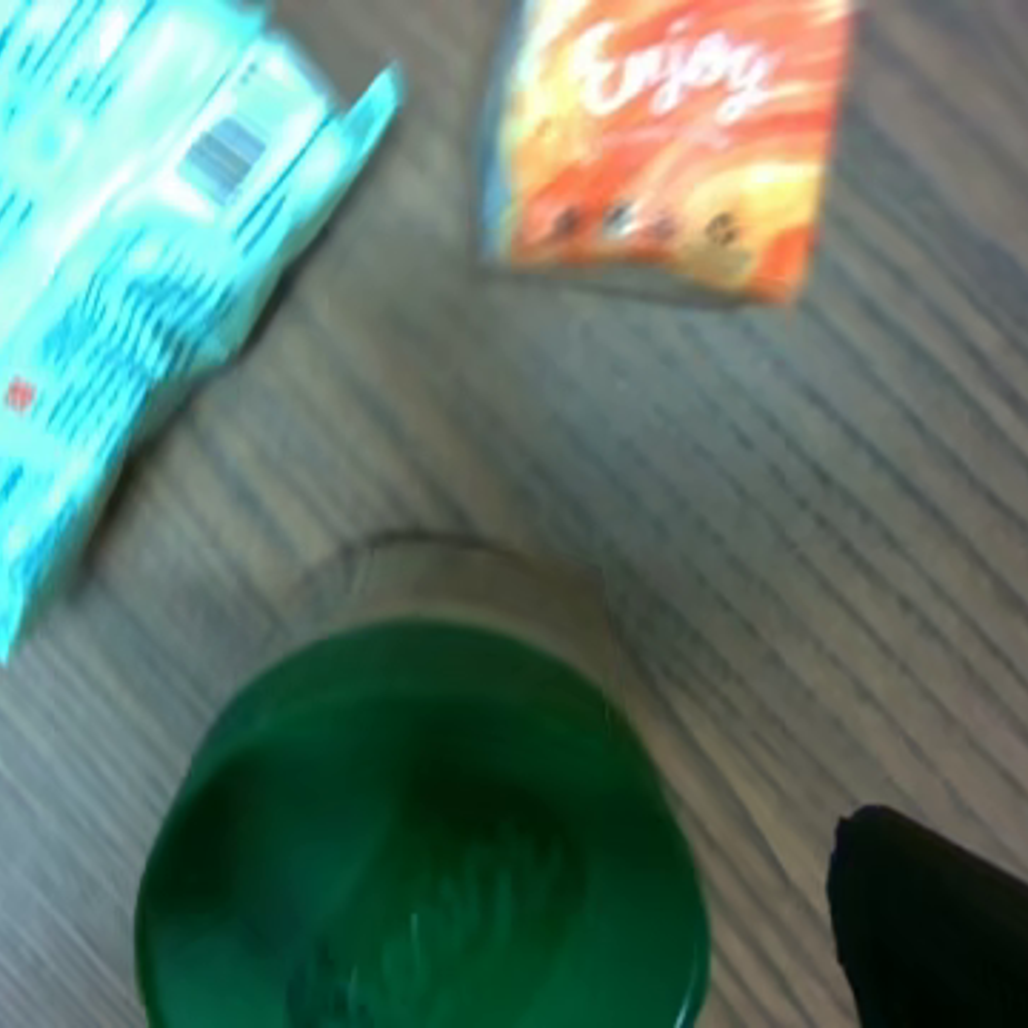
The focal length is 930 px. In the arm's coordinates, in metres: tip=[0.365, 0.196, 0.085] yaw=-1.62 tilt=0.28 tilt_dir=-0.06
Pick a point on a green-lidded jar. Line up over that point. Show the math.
Green-lidded jar: pixel (424, 860)
Where the gripper would land: (410, 821)
Gap right in the image ≈ 0.002 m
Gap up in the image ≈ -0.005 m
Image right, in the arm's axes = (cos(yaw), sin(yaw)) = (cos(-1.62), sin(-1.62)) = (-0.049, -0.999)
Image up, in the arm's axes = (-sin(yaw), cos(yaw)) = (0.999, -0.049)
Move = gap right × image right + gap up × image up = 0.002 × (-0.049, -0.999) + (-0.005) × (0.999, -0.049) = (-0.005, -0.002) m
New position = tip + move = (0.365, 0.196) + (-0.005, -0.002) = (0.360, 0.194) m
Distance to move = √((-0.005)² + (-0.002)²) = 0.005 m
Lined up already (within 0.02 m)? 0.005 < 0.02, so yes
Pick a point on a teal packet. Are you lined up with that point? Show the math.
Teal packet: pixel (9, 266)
Where the gripper would land: (410, 821)
Gap right in the image ≈ -0.068 m
Gap up in the image ≈ 0.066 m
Image right, in the arm's axes = (cos(yaw), sin(yaw)) = (cos(-1.62), sin(-1.62)) = (-0.049, -0.999)
Image up, in the arm's axes = (-sin(yaw), cos(yaw)) = (0.999, -0.049)
Move = gap right × image right + gap up × image up = -0.068 × (-0.049, -0.999) + 0.066 × (0.999, -0.049) = (0.069, 0.065) m
New position = tip + move = (0.365, 0.196) + (0.069, 0.065) = (0.434, 0.261) m
Distance to move = √(0.069² + 0.065²) = 0.095 m
Lined up (within 0.02 m)? 0.095 ≥ 0.02, so no
